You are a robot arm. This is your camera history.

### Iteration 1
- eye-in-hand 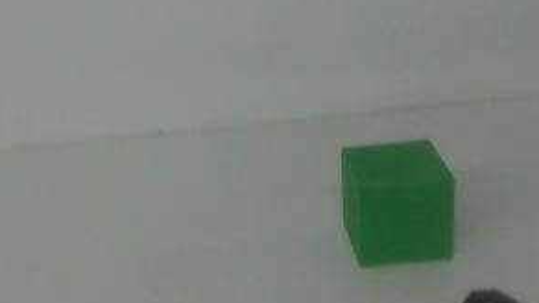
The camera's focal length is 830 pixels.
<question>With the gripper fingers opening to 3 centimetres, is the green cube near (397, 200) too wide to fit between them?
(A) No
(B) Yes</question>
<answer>(B) Yes</answer>

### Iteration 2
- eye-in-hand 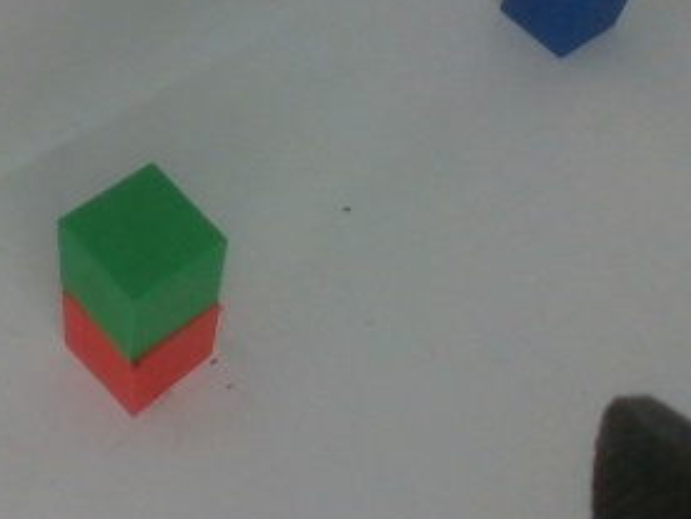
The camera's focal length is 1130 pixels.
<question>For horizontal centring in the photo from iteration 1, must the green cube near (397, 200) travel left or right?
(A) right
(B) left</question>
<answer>(B) left</answer>
